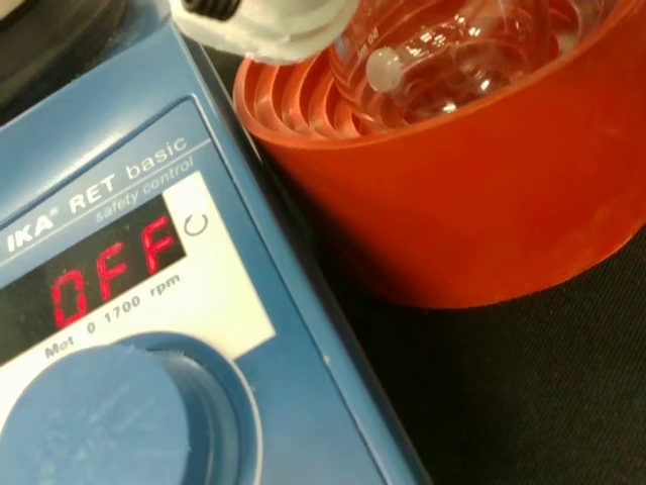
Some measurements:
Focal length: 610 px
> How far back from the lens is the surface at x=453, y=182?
approx. 11.1 cm
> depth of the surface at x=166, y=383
approx. 8.7 cm
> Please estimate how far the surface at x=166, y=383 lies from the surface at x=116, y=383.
approx. 0.8 cm
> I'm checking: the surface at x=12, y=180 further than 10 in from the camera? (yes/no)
no
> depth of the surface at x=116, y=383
approx. 8.9 cm
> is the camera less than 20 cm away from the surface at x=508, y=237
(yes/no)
yes
